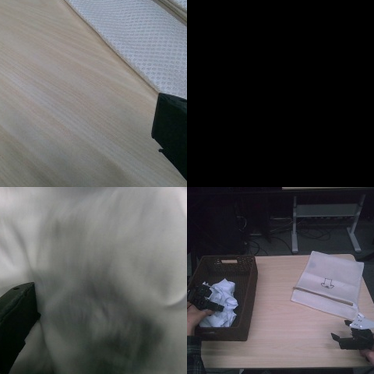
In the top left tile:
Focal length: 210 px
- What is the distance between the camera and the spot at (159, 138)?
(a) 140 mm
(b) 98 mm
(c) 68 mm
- b
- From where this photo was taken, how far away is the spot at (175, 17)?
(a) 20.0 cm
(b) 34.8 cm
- a
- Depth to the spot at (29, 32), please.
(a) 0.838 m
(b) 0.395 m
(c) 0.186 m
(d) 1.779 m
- c
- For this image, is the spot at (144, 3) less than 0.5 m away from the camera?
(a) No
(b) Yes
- b
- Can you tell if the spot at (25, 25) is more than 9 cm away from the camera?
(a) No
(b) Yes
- b
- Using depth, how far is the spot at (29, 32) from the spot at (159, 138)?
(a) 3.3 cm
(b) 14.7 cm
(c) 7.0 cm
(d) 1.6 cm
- b
